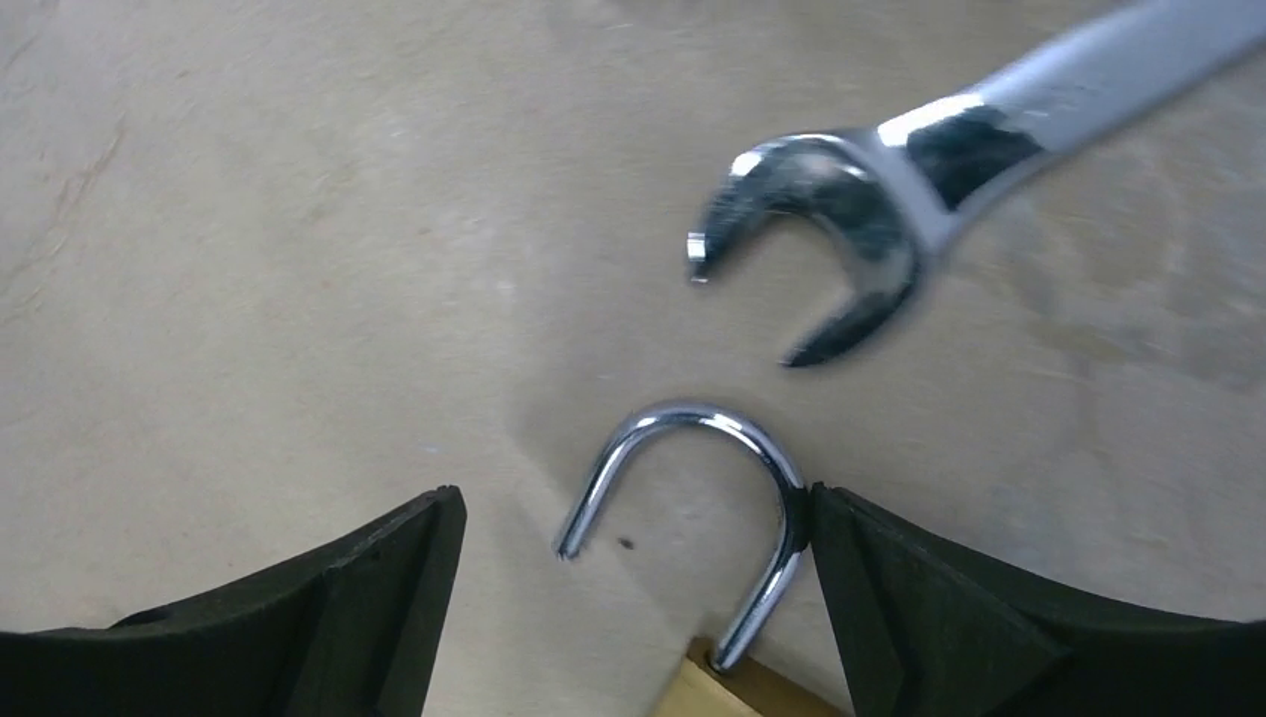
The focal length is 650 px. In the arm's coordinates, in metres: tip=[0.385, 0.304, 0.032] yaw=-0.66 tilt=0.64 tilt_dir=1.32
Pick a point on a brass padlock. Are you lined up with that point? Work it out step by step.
Brass padlock: pixel (727, 686)
Spot straight below the gripper: (657, 494)
Gap right in the picture ~ 0.020 m
Gap up in the picture ~ -0.049 m
Picture right, in the arm's axes = (cos(yaw), sin(yaw)) = (cos(-0.66), sin(-0.66)) = (0.790, -0.613)
Picture up, in the arm's axes = (-sin(yaw), cos(yaw)) = (0.613, 0.790)
Move = gap right * picture right + gap up * picture up = 0.020 * (0.790, -0.613) + (-0.049) * (0.613, 0.790) = (-0.014, -0.051) m
Target = tip + move = (0.385, 0.304) + (-0.014, -0.051) = (0.371, 0.253) m
Distance to move = sqrt((-0.014)**2 + (-0.051)**2) = 0.053 m
Lined up (within 0.02 m)? 0.053 >= 0.02, so no
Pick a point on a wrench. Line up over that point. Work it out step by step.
Wrench: pixel (895, 182)
Spot straight below the gripper: (657, 494)
Gap right in the picture ~ 0.052 m
Gap up in the picture ~ 0.075 m
Picture right, in the arm's axes = (cos(yaw), sin(yaw)) = (cos(-0.66), sin(-0.66)) = (0.790, -0.613)
Picture up, in the arm's axes = (-sin(yaw), cos(yaw)) = (0.613, 0.790)
Move = gap right * picture right + gap up * picture up = 0.052 * (0.790, -0.613) + 0.075 * (0.613, 0.790) = (0.087, 0.027) m
Target = tip + move = (0.385, 0.304) + (0.087, 0.027) = (0.472, 0.331) m
Distance to move = sqrt(0.087**2 + 0.027**2) = 0.091 m
Already lined up (within 0.02 m)? 0.091 >= 0.02, so no
